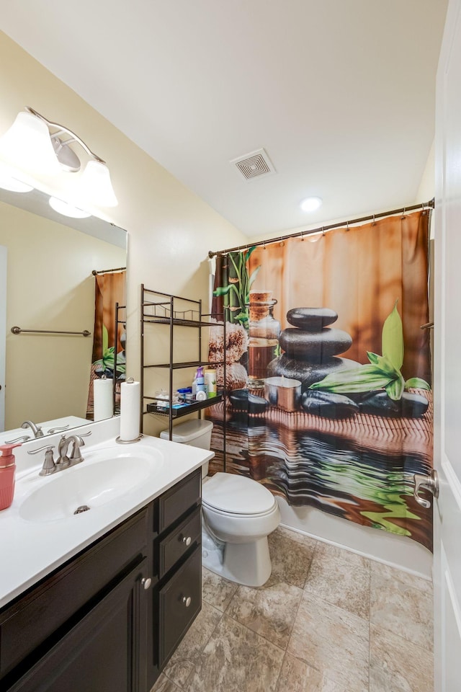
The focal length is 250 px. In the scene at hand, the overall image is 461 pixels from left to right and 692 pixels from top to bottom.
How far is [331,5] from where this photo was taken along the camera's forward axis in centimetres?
85

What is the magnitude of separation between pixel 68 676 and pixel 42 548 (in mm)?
304

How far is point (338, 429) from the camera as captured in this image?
1.60 m

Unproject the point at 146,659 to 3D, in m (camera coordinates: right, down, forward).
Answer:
(-0.27, 1.01, 0.82)

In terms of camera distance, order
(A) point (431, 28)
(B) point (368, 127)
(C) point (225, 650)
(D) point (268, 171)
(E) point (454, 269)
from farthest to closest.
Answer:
(D) point (268, 171), (B) point (368, 127), (C) point (225, 650), (A) point (431, 28), (E) point (454, 269)

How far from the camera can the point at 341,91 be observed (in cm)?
113

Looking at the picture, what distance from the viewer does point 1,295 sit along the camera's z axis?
0.91 metres

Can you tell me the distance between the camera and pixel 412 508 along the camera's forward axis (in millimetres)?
1440

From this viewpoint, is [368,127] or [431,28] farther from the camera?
[368,127]

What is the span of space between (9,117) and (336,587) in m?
2.59

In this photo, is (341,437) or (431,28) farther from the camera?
(341,437)

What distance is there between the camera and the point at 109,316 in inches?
49.9

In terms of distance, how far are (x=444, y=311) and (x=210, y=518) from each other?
4.56 feet

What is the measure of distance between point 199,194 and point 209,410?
5.40ft

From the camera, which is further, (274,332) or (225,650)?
(274,332)

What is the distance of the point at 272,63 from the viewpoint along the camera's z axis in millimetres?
1029

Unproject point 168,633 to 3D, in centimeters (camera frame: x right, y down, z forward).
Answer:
(-22, 104, 92)

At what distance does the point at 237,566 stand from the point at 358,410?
1117 mm

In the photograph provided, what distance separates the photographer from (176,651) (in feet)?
3.63

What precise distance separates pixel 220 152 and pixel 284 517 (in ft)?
7.92

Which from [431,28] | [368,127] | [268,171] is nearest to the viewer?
[431,28]

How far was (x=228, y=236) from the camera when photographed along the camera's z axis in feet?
7.50

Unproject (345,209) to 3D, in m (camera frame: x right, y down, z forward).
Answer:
(0.93, -1.11, 2.06)
